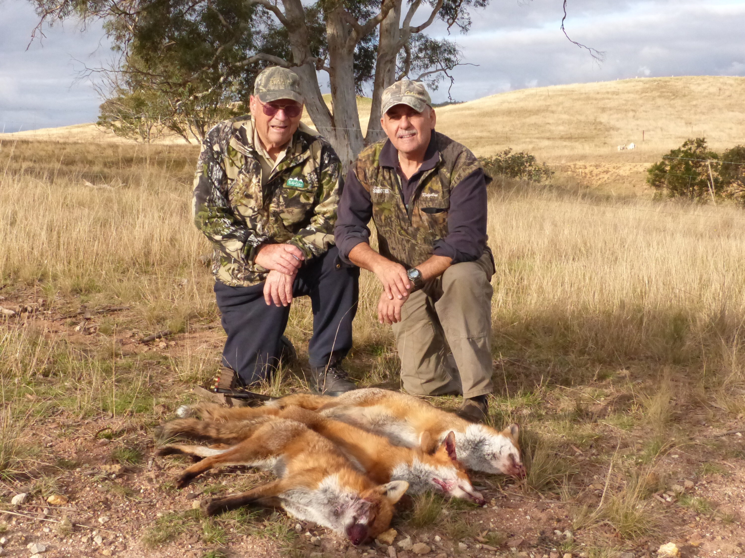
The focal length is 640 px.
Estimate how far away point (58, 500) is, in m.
3.061
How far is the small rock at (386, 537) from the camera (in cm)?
296.1
